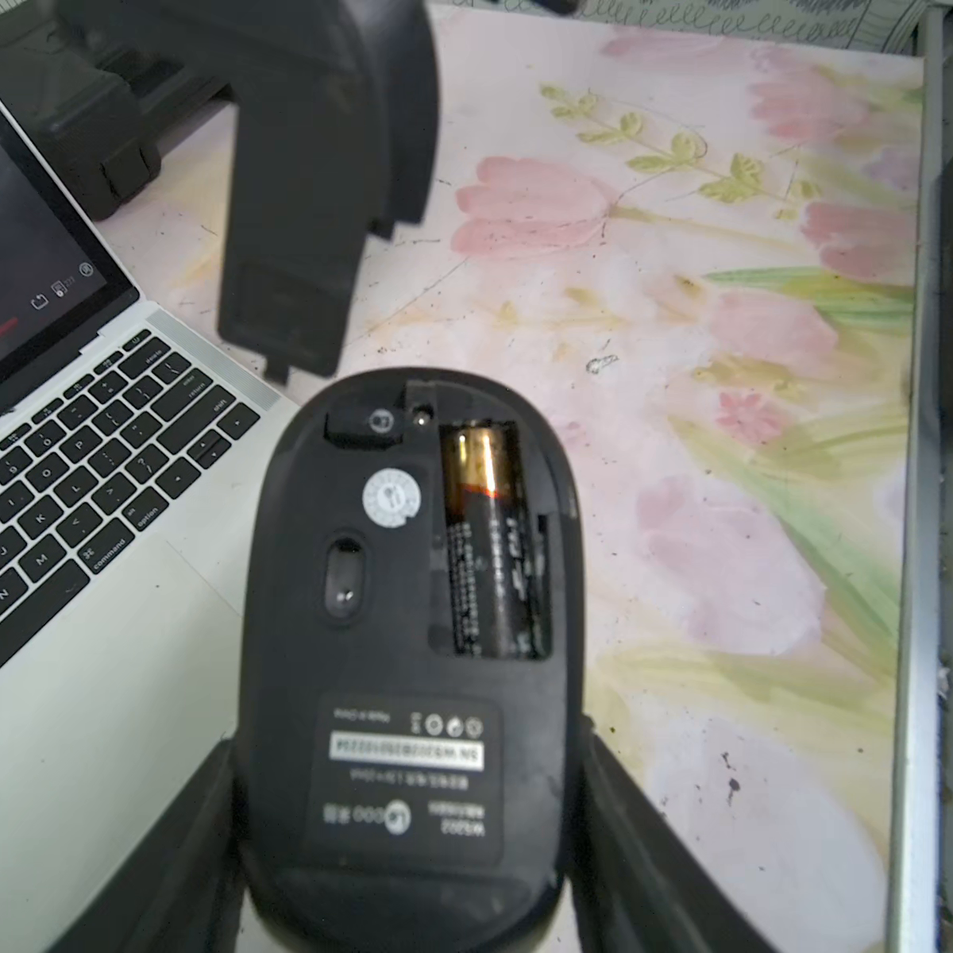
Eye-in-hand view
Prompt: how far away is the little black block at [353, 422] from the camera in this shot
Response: 99 mm

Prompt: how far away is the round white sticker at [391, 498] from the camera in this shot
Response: 94 mm

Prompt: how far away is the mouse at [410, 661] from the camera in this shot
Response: 84 mm

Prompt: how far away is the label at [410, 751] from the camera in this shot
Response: 79 mm

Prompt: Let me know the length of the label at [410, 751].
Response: 27 mm

